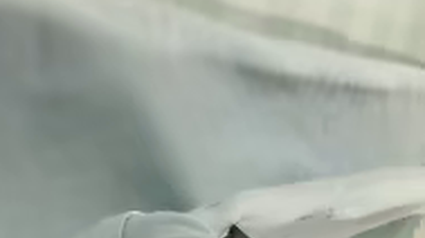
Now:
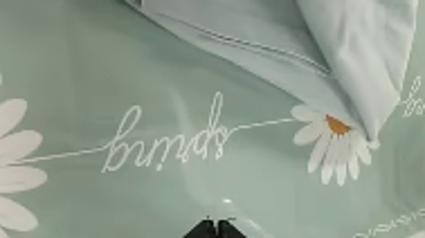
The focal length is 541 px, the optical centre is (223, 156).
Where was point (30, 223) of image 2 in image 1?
out of view
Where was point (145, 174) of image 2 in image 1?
out of view
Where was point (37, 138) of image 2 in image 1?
out of view
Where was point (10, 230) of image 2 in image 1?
out of view
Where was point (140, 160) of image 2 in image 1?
out of view
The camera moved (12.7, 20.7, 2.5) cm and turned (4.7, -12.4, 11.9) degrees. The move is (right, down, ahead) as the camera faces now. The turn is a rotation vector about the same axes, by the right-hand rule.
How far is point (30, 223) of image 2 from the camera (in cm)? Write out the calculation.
Same point in image 1: out of view, so can't triangulate
Estimated depth ≈ 28.9 cm
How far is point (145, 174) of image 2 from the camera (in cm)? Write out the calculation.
Same point in image 1: out of view, so can't triangulate
Estimated depth ≈ 33.4 cm
